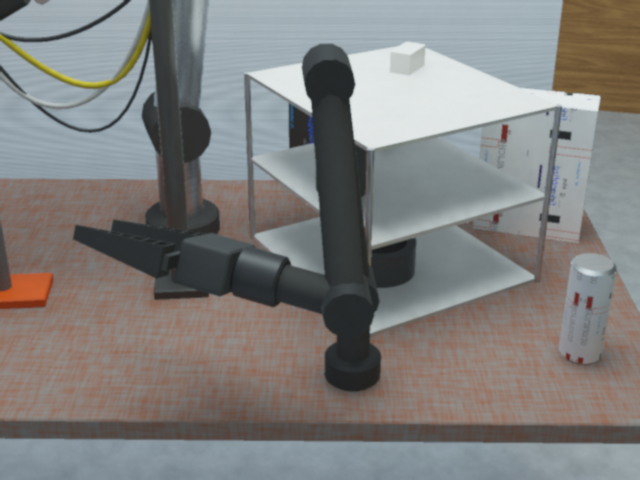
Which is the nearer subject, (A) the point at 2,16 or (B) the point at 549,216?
(A) the point at 2,16

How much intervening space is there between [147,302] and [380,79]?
1.473ft

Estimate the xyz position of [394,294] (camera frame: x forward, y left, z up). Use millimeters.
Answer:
(1329, -104, -76)

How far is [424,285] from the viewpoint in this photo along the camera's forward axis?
1.35m

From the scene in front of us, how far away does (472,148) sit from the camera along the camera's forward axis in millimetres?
1925

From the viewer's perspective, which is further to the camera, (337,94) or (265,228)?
(265,228)

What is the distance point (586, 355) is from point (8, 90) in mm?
1249

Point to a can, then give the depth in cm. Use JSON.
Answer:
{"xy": [587, 308], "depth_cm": 115.0}

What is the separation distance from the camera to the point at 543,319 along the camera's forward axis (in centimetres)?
128.4

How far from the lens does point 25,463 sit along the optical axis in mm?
2167

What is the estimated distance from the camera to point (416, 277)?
53.95 inches

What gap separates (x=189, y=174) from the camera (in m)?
1.43

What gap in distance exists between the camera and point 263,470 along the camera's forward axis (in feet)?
7.05

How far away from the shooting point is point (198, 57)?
136.0cm

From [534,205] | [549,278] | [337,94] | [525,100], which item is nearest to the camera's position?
[337,94]

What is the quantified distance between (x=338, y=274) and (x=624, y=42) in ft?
11.23

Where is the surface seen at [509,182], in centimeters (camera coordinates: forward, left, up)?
(134.7, -26.7, 8.1)

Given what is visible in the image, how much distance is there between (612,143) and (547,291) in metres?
2.69
